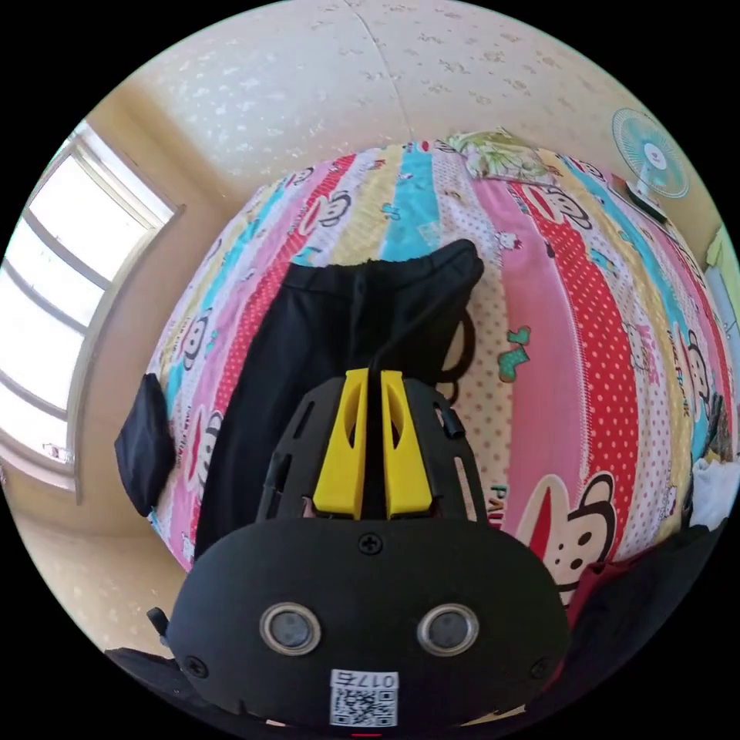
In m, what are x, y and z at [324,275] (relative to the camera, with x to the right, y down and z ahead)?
(-0.086, -0.188, 0.371)

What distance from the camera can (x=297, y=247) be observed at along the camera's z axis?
1.630 feet

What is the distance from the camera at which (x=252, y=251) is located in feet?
1.95

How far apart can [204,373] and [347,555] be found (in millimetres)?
603

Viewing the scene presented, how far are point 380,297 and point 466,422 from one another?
223 millimetres

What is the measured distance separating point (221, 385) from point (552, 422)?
23.88 inches

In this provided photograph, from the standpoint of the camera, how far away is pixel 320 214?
0.53 metres

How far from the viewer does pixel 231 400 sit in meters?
0.36

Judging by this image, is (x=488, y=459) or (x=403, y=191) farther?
(x=403, y=191)

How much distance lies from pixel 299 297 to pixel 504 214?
1.570 ft

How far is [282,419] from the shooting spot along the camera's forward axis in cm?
30.8

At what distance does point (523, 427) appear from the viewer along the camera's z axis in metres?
0.23

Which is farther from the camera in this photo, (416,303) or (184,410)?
(184,410)

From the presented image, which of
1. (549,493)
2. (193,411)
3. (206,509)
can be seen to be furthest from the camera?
(193,411)

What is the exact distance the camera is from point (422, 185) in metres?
0.45

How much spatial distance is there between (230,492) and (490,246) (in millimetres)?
651

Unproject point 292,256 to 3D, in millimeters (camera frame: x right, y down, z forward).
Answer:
(-200, -310, 485)

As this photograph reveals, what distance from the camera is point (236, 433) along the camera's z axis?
1.097 ft

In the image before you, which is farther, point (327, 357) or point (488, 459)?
point (327, 357)

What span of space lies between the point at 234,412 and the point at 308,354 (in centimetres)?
18.4

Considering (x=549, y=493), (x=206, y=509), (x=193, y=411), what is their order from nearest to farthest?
(x=549, y=493)
(x=206, y=509)
(x=193, y=411)

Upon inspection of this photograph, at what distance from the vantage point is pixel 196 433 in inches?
16.39

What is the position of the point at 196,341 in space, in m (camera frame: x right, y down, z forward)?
(-0.526, -0.107, 0.527)
